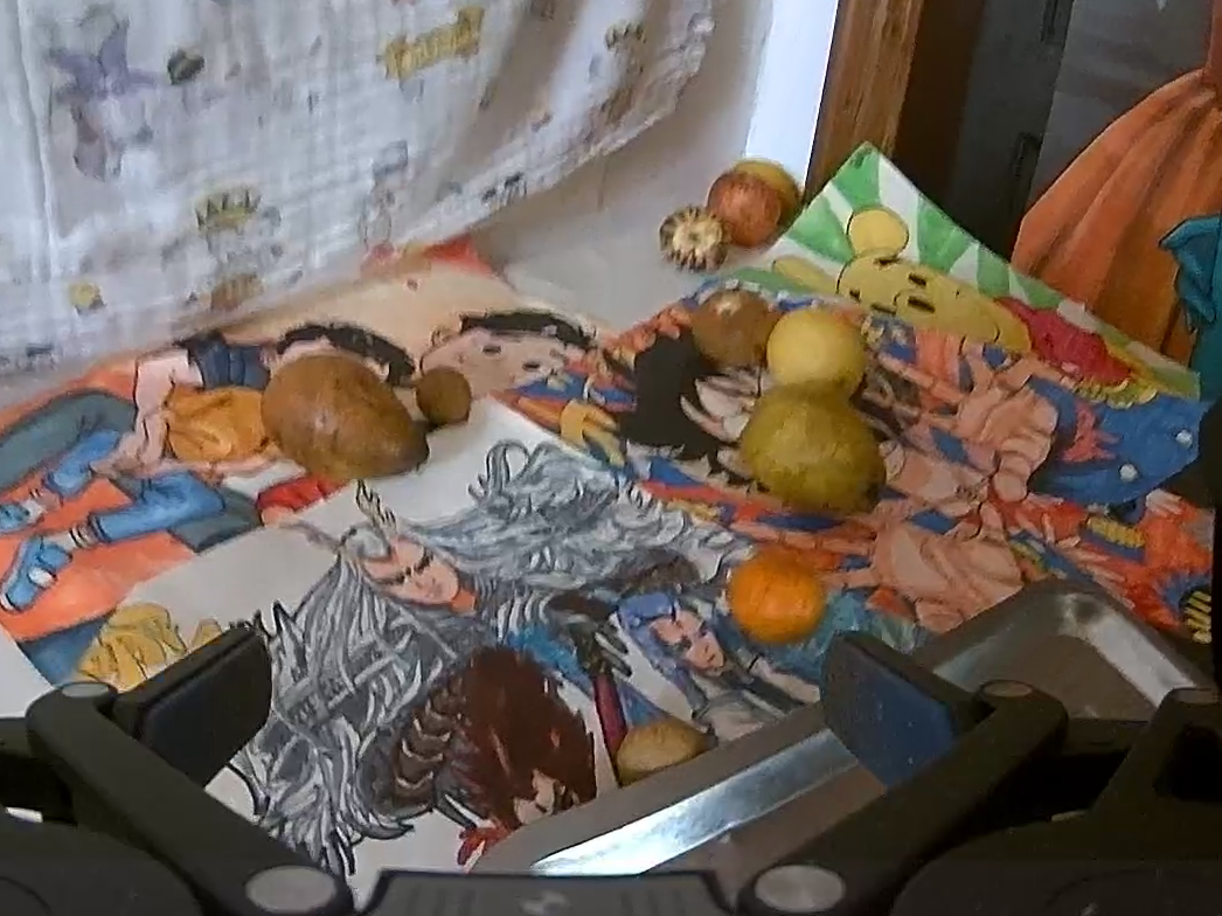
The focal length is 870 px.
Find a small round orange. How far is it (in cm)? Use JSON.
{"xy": [775, 595], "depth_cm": 30.2}
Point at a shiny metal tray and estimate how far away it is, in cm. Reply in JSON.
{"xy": [749, 800], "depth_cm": 23.5}
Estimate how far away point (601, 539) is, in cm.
35.0
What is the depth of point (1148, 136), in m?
0.69
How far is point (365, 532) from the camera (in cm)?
33.8
